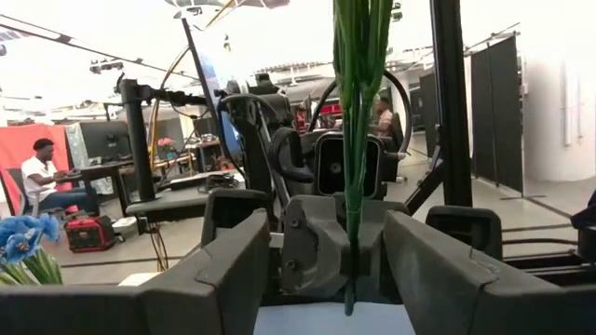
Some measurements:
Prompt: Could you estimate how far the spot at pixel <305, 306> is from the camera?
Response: 542 mm or so.

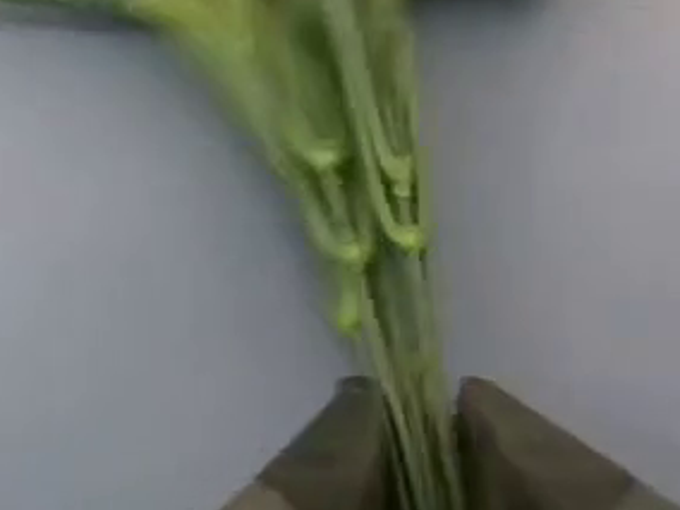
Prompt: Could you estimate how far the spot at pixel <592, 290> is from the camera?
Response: 121 mm or so.

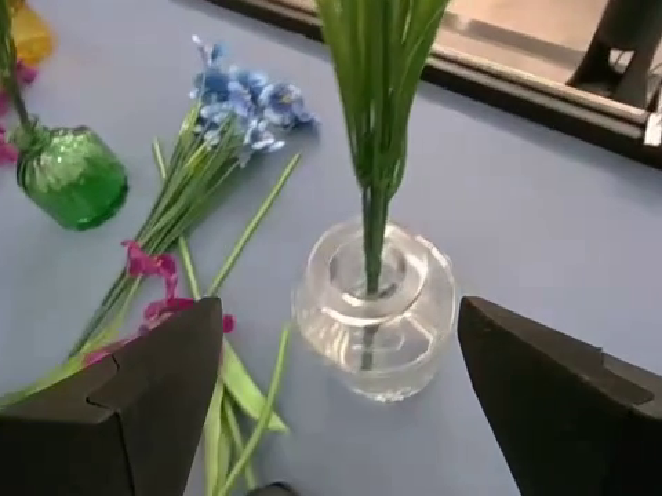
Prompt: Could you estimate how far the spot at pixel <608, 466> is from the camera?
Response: 65 mm or so.

